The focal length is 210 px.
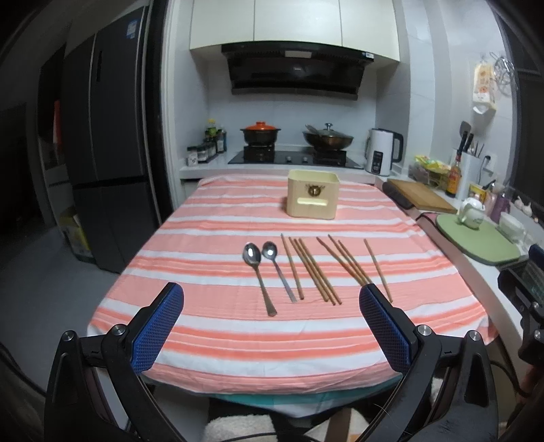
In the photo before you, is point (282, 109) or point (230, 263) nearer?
point (230, 263)

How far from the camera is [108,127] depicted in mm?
833

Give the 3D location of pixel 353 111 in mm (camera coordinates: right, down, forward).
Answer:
(621, -847, 1312)

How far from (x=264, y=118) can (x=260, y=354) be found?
1.482 m

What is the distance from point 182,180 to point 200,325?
2.957 ft

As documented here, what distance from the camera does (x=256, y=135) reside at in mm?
1146

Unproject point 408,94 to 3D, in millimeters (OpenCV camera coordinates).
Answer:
(787, -745, 824)

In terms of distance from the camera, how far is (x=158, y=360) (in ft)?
0.792

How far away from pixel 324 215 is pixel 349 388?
1.671ft

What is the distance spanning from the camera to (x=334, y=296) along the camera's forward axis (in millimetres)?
376

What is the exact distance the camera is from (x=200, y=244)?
526 mm

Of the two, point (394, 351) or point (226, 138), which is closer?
point (394, 351)

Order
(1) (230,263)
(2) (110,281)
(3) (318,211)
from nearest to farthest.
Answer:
(1) (230,263) → (3) (318,211) → (2) (110,281)

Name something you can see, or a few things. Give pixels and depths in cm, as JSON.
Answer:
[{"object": "table", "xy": [204, 326], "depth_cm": 31.1}, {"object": "cream utensil box", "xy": [313, 199], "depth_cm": 63.0}]

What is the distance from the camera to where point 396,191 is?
0.752 meters

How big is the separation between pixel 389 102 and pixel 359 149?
46.3 cm

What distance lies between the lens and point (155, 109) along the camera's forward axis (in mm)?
782

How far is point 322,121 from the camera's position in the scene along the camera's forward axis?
1377 mm
